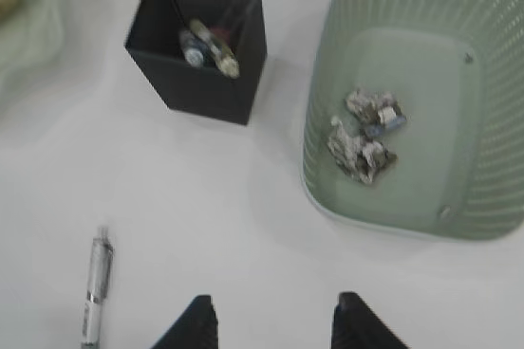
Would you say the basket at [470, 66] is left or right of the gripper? right
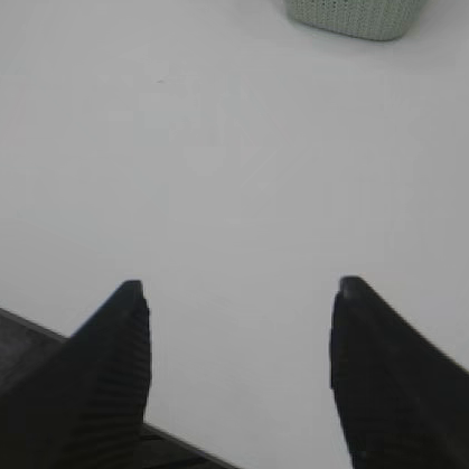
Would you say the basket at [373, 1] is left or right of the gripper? right
